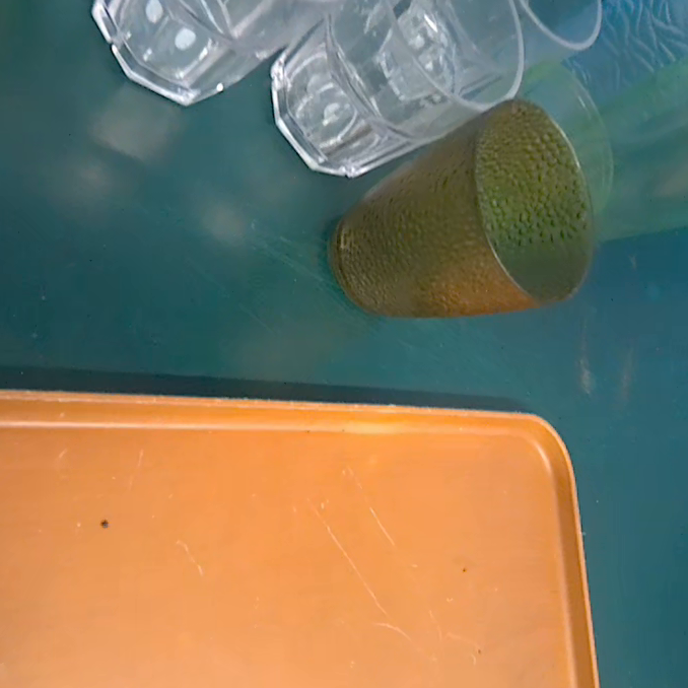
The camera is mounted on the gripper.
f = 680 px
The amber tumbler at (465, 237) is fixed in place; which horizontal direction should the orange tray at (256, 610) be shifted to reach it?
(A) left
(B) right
(B)
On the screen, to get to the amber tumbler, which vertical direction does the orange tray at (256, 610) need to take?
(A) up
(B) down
(A)
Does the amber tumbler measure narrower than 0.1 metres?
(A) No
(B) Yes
(B)
